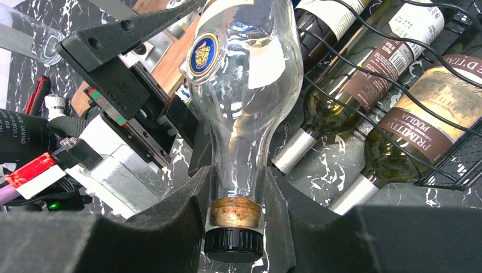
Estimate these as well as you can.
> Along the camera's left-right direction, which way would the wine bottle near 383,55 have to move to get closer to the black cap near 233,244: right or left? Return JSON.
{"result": "left"}
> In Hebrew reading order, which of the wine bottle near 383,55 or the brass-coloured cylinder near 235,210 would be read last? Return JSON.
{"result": "the brass-coloured cylinder"}
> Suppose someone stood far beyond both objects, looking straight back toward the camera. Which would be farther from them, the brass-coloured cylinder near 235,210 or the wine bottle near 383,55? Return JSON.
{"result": "the brass-coloured cylinder"}
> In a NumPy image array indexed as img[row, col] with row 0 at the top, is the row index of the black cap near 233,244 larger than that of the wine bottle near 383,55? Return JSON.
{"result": "yes"}
